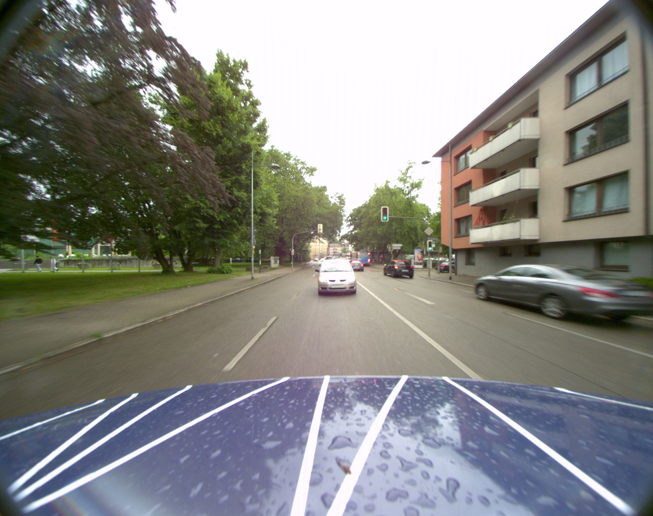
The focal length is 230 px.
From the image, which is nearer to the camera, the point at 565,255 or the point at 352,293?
the point at 352,293

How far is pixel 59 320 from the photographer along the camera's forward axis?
642 cm

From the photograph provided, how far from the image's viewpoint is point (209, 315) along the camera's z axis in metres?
7.49

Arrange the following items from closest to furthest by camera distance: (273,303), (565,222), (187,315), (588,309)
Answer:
(588,309) < (187,315) < (273,303) < (565,222)

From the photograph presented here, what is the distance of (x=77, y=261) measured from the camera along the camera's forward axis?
3619 cm

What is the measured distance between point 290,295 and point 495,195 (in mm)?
14132

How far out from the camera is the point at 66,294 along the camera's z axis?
33.3ft

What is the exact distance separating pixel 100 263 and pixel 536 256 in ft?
175

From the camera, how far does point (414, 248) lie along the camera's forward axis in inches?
1558

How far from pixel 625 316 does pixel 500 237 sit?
432 inches

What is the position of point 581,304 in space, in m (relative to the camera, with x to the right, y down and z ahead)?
(5.78, 1.06, 5.17)

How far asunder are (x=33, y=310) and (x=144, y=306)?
261 cm

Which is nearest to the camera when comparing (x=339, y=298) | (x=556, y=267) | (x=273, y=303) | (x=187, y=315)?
(x=187, y=315)

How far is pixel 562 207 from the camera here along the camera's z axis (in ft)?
37.6

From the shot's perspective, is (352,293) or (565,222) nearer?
(352,293)

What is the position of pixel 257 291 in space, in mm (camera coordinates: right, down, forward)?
(-3976, 1892, 13206)

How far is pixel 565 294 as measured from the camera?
18.3ft

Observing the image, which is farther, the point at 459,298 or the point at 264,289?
the point at 264,289

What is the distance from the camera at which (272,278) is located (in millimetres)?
19981

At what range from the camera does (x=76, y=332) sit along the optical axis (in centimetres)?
546

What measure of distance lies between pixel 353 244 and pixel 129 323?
232ft

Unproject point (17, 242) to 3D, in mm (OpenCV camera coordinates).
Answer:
(-10256, -518, 7709)

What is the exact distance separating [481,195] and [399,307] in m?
12.9
